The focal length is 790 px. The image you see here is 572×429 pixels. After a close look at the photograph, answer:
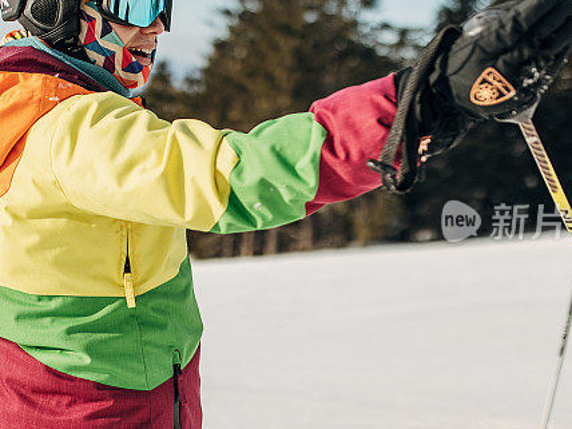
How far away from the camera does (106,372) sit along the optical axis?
1.46 metres

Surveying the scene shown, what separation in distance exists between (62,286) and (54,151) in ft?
1.02

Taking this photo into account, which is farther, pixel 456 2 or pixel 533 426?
pixel 456 2

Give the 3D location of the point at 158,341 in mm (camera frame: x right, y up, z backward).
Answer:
(-245, -244, -1499)

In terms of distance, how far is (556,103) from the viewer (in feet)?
103

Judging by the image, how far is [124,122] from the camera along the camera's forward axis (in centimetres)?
117

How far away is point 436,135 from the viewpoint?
1121 millimetres

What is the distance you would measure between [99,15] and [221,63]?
95.1 ft

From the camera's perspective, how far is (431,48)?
1.11 m

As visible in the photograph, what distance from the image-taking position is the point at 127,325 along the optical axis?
1.45 m

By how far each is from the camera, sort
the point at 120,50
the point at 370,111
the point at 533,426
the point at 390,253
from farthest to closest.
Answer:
1. the point at 390,253
2. the point at 533,426
3. the point at 120,50
4. the point at 370,111

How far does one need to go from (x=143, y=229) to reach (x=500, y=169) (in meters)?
30.7

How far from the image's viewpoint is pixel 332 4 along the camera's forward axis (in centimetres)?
3023

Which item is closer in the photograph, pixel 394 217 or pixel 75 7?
pixel 75 7

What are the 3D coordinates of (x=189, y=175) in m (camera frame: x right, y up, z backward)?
(-0.14, 0.06, -1.13)

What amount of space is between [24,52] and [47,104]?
0.61 feet

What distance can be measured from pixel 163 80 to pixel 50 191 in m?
29.5

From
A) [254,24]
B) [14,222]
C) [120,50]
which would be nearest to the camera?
[14,222]

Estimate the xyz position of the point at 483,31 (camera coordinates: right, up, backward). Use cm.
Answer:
(26, 24, -107)

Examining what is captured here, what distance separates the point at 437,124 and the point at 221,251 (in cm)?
2919

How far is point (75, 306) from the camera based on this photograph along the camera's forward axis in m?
1.42

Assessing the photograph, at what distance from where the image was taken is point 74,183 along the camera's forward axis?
1193 millimetres
